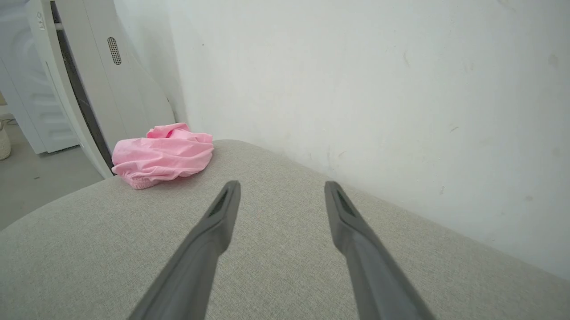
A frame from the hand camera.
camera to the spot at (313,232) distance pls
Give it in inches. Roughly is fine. It's 12 inches away.
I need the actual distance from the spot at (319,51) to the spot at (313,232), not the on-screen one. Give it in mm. It's about 417 millimetres.
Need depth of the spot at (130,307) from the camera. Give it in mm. It's about 206 millimetres away.
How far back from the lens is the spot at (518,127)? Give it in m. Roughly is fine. Approximately 0.34 metres.
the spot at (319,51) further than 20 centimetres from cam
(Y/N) Y.
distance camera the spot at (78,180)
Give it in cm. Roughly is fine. Looks like 110 centimetres.
